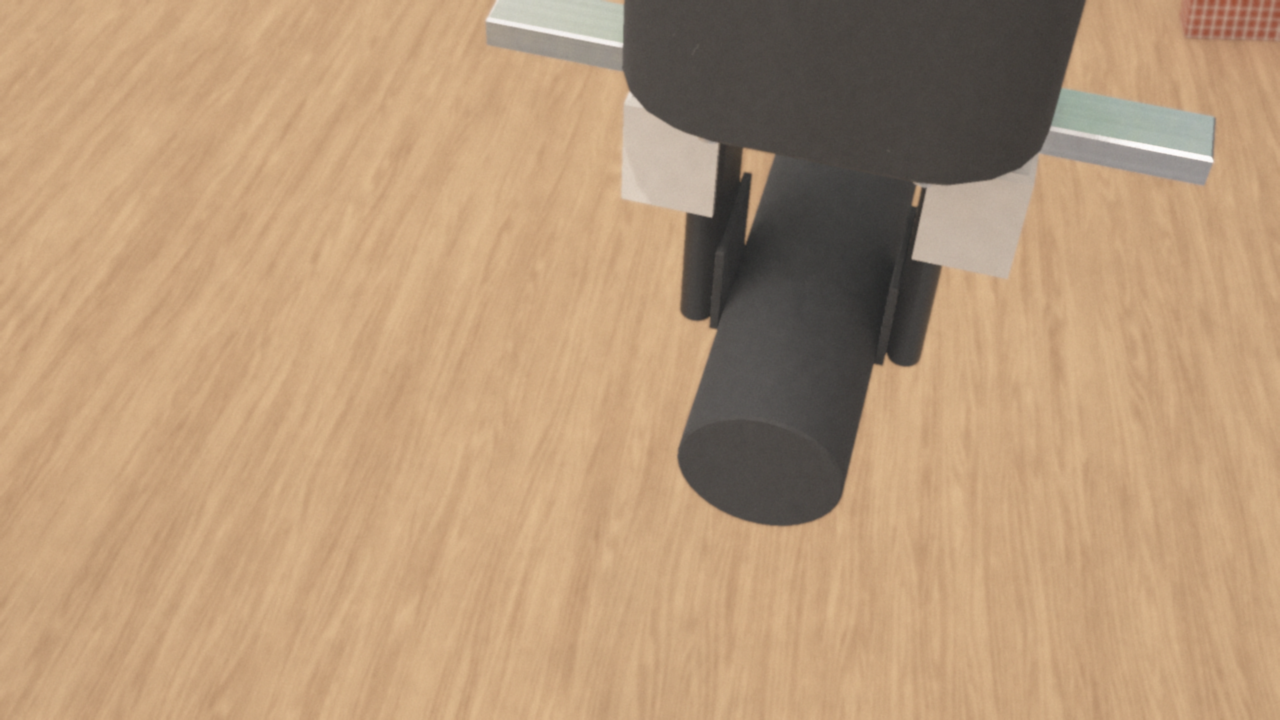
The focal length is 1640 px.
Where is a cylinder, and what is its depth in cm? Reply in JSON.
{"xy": [796, 345], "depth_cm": 28.5}
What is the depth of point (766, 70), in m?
0.24
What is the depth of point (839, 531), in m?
1.84
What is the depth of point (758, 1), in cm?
22.9
